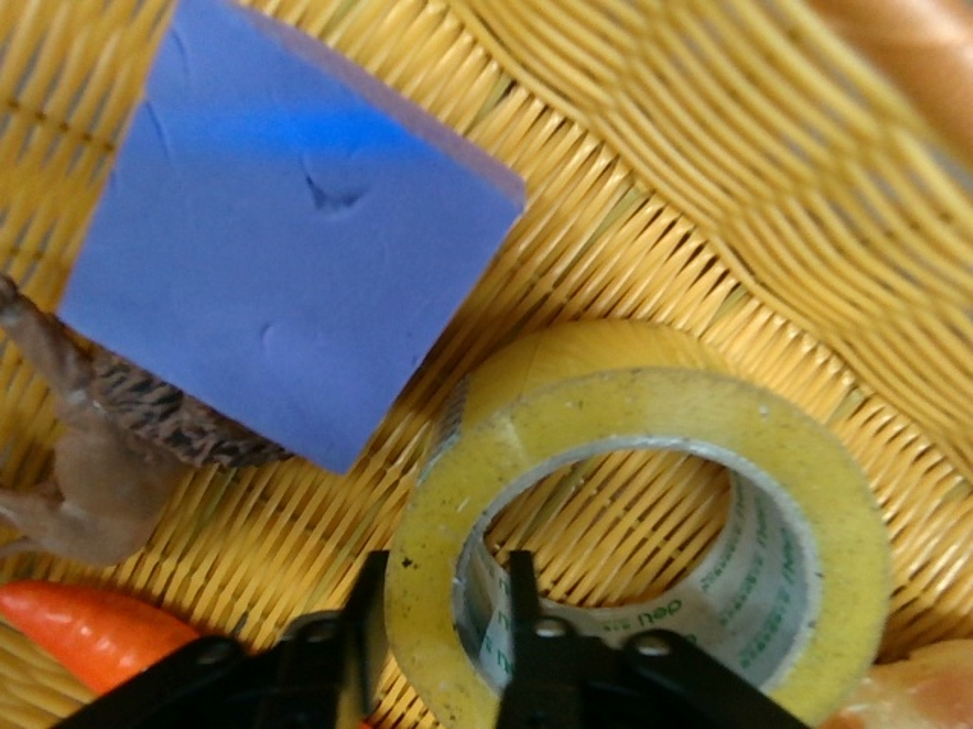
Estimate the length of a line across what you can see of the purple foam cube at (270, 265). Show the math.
Actual span ≈ 5.8 cm
Endpoints: (114, 163), (420, 363)
Apparent span = √((420 − 114)² + (363 − 163)²) = 366 px
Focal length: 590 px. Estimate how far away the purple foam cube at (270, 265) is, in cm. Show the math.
Distance from the camera = focal length × actual span / apparent span = 590 × 5.8 / 366 = 9.3 cm
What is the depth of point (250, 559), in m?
0.177
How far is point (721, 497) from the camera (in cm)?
17.2
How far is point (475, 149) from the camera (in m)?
0.125
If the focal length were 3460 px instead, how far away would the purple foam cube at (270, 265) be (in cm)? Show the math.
Distance from the camera = focal length × actual span / apparent span = 3460 × 5.8 / 366 = 54.8 cm
